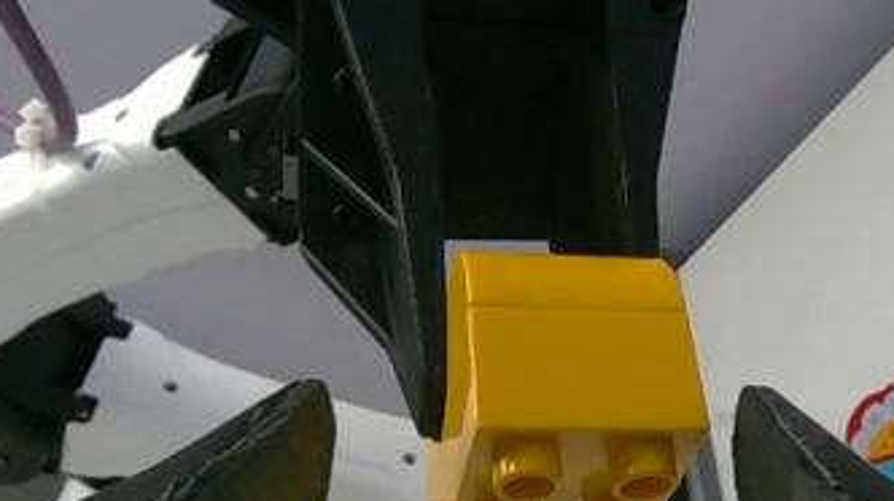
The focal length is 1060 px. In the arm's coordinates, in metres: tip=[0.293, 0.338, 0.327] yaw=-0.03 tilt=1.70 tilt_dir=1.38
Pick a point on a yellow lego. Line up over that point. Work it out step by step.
Yellow lego: at (574, 408)
Spot straight below the gripper: (529, 405)
Offset right in the image ≈ 0.008 m
Offset up in the image ≈ -0.006 m
Image right, in the arm's axes = (cos(yaw), sin(yaw)) = (cos(-0.03), sin(-0.03)) = (1.000, -0.030)
Image up, in the arm's axes = (-sin(yaw), cos(yaw)) = (0.030, 1.000)
Move = offset right × image right + offset up × image up = 0.008 × (1.000, -0.030) + (-0.006) × (0.030, 1.000) = (0.008, -0.006) m
Goal = tip + move = (0.293, 0.338) + (0.008, -0.006) = (0.301, 0.332) m
Length of the move = √(0.008² + (-0.006)²) = 0.010 m
Lined up before moving (within 0.02 m)? 0.010 < 0.02, so yes
